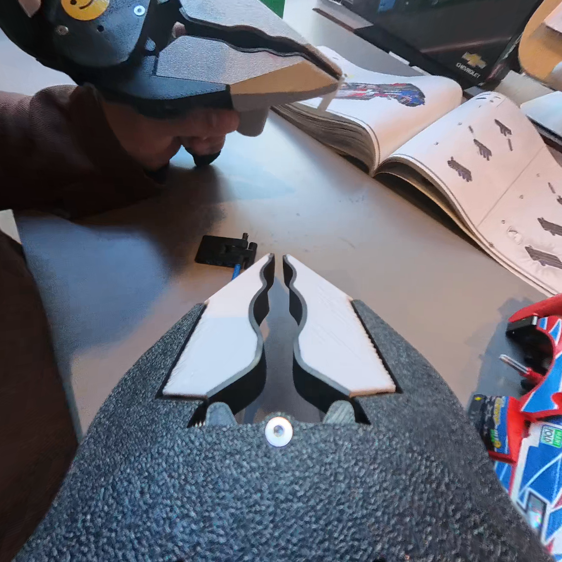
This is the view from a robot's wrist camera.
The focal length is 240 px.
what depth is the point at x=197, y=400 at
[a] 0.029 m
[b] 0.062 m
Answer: [b]
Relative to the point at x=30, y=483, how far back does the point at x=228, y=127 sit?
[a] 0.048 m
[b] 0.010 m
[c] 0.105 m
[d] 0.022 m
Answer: [a]
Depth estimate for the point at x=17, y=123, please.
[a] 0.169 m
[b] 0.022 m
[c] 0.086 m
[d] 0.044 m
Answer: [a]
